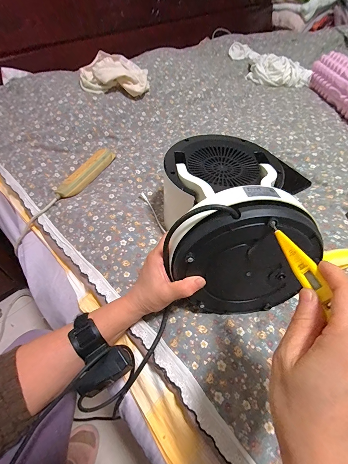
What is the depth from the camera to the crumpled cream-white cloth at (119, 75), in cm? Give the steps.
Edge pixels: (79, 70), (147, 77)
Actual span parallel to the image plane ~ 20.9 cm
Apparent span = sqrt((147 - 79)**2 + (77 - 70)**2) = 68 px
Focal length ~ 240 px
Distance = focal length * actual span / apparent span = 240 * 20.9 / 68 = 73.8 cm
